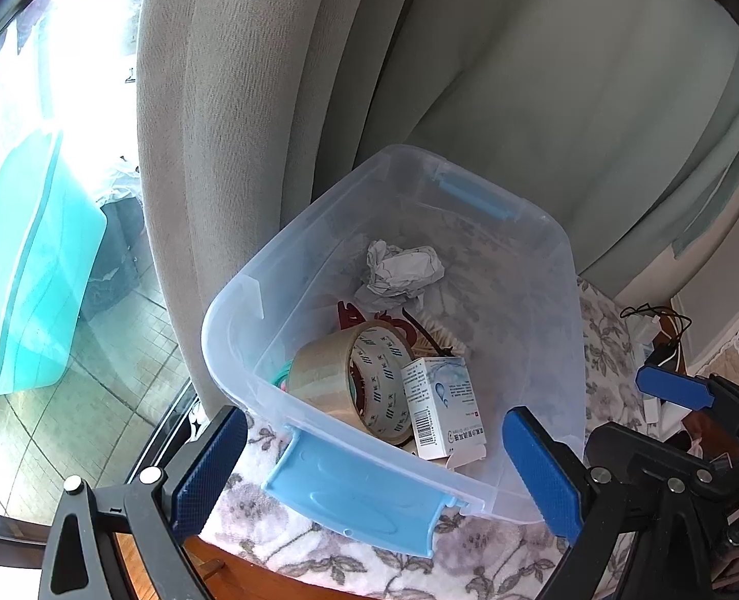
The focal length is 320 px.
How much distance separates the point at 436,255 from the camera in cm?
34.1

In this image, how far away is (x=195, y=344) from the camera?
0.880ft

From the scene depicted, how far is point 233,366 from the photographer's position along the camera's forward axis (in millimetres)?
122

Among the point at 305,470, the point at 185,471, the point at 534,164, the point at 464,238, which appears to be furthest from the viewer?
the point at 534,164

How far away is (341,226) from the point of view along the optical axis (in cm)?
23.9

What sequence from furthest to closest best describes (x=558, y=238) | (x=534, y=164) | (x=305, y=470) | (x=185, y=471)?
(x=534, y=164), (x=558, y=238), (x=305, y=470), (x=185, y=471)

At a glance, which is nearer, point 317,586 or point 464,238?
point 317,586

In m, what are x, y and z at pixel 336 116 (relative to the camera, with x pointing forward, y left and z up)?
(0.392, 0.048, 0.262)

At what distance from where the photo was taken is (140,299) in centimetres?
83.2

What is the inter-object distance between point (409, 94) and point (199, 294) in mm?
384

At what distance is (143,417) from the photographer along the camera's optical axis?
62.4 cm

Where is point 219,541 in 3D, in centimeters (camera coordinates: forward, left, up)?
(17.6, 12.4, -19.4)

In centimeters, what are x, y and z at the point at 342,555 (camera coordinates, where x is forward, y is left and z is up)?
(19.3, 2.3, -20.8)

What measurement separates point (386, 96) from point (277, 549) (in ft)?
1.810

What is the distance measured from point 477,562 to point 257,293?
29.7 cm

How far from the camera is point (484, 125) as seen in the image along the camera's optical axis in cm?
38.5

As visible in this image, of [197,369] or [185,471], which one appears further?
[197,369]

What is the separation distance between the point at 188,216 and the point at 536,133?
440 mm

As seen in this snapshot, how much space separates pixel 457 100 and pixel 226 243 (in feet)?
1.238

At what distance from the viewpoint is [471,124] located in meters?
0.393

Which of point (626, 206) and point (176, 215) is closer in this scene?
point (176, 215)

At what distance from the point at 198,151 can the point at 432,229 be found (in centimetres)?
27.2

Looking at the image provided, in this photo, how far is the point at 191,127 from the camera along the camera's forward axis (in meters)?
0.131
